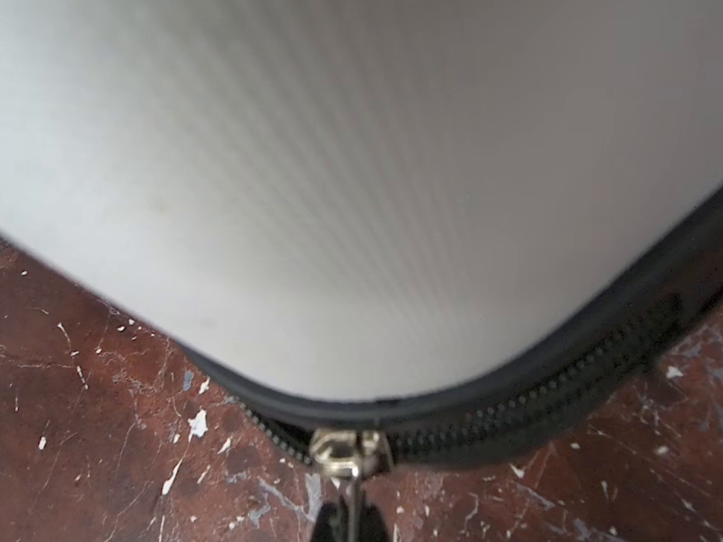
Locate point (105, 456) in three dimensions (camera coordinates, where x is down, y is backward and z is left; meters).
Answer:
(0.077, -0.218, 0.115)

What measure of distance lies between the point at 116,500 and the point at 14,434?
7.2cm

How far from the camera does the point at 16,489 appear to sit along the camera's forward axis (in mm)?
224

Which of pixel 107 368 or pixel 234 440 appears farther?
pixel 107 368

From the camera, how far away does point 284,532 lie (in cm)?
18.7

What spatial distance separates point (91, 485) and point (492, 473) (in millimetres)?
171

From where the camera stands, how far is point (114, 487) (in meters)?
0.212

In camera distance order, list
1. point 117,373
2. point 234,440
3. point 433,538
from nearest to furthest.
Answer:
point 433,538 → point 234,440 → point 117,373

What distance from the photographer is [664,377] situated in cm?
17.4

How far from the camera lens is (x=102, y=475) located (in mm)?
215

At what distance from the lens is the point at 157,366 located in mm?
229

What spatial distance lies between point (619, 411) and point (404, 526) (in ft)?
0.274

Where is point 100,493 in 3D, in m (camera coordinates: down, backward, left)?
(0.090, -0.213, 0.114)

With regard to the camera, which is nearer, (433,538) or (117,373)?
(433,538)

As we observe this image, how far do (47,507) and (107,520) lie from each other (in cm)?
3.4

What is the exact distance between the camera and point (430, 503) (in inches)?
7.02

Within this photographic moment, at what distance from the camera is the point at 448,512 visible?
0.176 meters

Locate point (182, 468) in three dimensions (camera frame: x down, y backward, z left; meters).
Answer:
(0.077, -0.207, 0.076)

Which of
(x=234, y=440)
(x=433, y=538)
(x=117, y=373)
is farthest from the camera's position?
(x=117, y=373)

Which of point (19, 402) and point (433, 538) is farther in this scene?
point (19, 402)

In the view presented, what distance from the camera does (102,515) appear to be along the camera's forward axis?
0.209m

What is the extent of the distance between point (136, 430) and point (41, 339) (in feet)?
0.274

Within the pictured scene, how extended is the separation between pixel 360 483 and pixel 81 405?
0.193 meters
